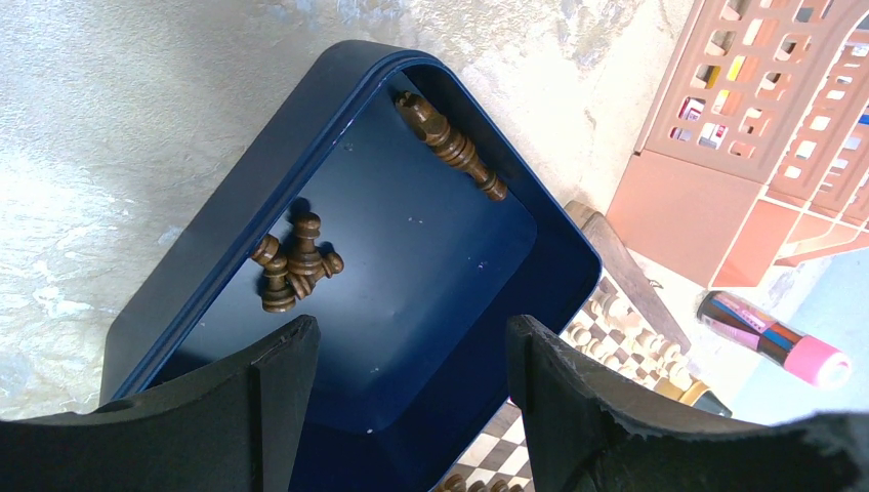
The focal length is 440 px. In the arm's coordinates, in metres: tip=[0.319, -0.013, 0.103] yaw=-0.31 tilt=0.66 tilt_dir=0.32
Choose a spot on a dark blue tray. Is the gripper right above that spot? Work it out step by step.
Dark blue tray: at (462, 260)
Going straight down, the gripper lands at: (328, 231)
Error right in the image: about 0.081 m
Error up in the image: about -0.038 m
Image right, in the arm's axes = (cos(yaw), sin(yaw)) = (cos(-0.31), sin(-0.31)) = (0.952, -0.305)
Image up, in the arm's axes = (-sin(yaw), cos(yaw)) = (0.305, 0.952)
Move = error right * image right + error up * image up = 0.081 * (0.952, -0.305) + (-0.038) * (0.305, 0.952) = (0.066, -0.061) m
Target = tip + move = (0.319, -0.013) + (0.066, -0.061) = (0.385, -0.074) m
Length of the move = sqrt(0.066^2 + (-0.061)^2) = 0.090 m
Lined up (within 0.02 m)? 0.090 >= 0.02, so no
